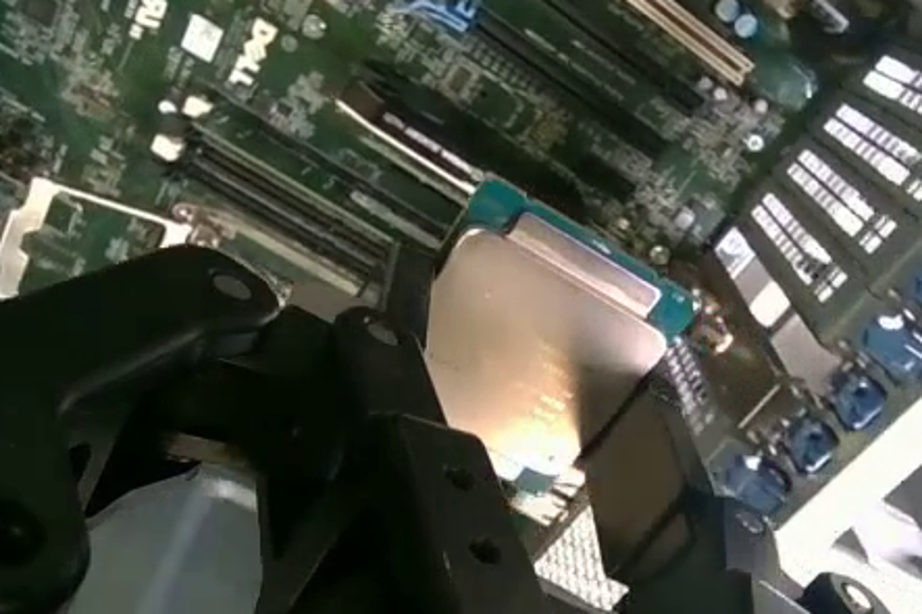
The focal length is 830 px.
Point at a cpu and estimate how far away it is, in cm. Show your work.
Position in the image: (544, 340)
Opposite edges: (431, 281), (625, 400)
Span in pixels = √((625 − 431)² + (400 − 281)²) = 228 px
Actual span ≈ 4.2 cm
Distance = focal length × actual span / span in pixels = 830 × 4.2 / 228 = 15.3 cm
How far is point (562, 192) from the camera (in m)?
0.337
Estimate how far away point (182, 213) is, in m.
0.338
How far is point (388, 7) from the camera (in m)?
0.299
